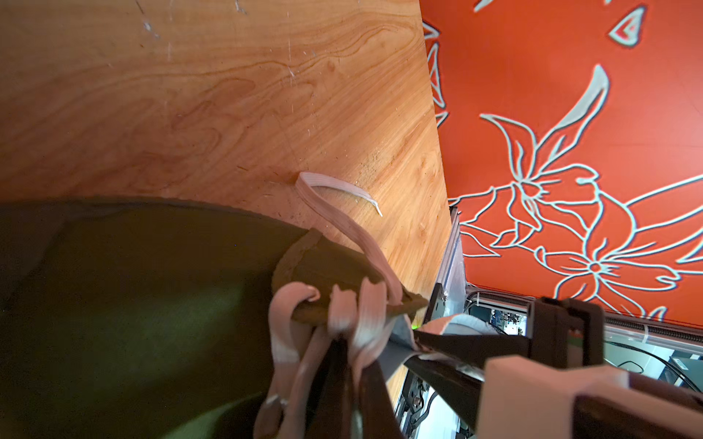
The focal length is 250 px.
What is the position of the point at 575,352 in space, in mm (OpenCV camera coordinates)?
(134, 80, 150)

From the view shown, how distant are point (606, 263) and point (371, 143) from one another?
61.9 centimetres

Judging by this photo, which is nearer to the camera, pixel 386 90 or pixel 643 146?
pixel 386 90

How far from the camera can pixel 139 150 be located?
0.102 metres

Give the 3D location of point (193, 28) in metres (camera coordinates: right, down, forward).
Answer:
(-0.078, -0.083, 0.119)

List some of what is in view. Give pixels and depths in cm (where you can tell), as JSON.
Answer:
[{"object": "olive shoe", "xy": [133, 303]}, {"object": "side wall", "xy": [571, 114], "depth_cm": 42.5}]

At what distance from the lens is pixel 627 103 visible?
384 millimetres

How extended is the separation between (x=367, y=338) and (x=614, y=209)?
0.630 meters

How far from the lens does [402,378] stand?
14.04 inches

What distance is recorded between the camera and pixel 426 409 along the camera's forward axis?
0.371 meters

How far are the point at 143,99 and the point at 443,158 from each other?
0.564 metres

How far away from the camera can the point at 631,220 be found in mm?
467

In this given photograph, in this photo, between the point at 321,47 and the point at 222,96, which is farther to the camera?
the point at 321,47

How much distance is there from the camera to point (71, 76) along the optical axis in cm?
8.7

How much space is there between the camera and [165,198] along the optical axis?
0.109m

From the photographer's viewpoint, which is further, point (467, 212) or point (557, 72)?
point (467, 212)

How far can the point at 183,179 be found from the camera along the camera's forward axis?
11.6cm

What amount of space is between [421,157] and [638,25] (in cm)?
33.2
